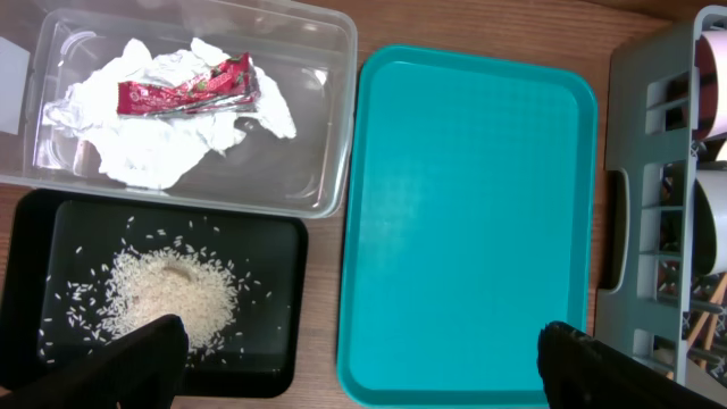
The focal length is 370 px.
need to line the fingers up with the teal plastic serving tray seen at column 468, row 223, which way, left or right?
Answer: right
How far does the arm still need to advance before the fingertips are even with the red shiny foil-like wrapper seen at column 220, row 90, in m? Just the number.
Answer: 0.305
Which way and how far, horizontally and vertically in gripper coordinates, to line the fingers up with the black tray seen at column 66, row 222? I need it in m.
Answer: left by 0.309, down by 0.109
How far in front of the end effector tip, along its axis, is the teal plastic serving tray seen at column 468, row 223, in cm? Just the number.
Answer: 32.1
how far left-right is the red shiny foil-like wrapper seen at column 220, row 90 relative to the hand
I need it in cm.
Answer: left by 14.3
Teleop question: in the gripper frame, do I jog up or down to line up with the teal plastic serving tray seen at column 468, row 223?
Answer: down
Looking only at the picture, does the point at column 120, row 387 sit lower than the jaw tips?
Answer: yes
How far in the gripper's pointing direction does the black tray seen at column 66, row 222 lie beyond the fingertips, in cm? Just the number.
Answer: 25.9
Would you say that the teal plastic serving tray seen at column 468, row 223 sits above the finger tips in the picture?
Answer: yes
